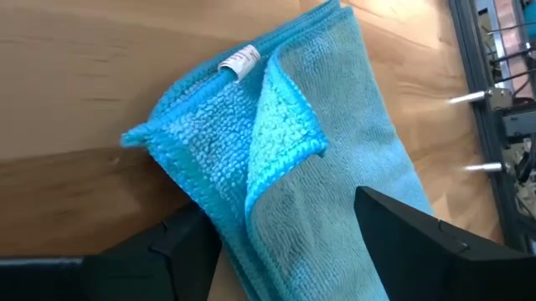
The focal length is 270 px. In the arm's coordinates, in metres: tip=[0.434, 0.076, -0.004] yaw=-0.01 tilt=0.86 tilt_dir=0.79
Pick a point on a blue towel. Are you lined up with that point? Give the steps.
Blue towel: pixel (233, 135)
Where the gripper would land if lowered straight down: (282, 201)
Gap right in the picture ~ -0.032 m
Gap up in the picture ~ 0.021 m
Picture right, in the arm's axes = (cos(yaw), sin(yaw)) = (cos(-0.01), sin(-0.01)) = (1.000, -0.010)
Picture up, in the arm's axes = (-sin(yaw), cos(yaw)) = (0.010, 1.000)
Move = gap right * picture right + gap up * picture up = -0.032 * (1.000, -0.010) + 0.021 * (0.010, 1.000) = (-0.032, 0.021) m
Target = tip + move = (0.434, 0.076) + (-0.032, 0.021) = (0.402, 0.097) m
Length of the move = sqrt((-0.032)**2 + 0.021**2) = 0.038 m
Lined up (within 0.02 m)? 0.038 >= 0.02, so no
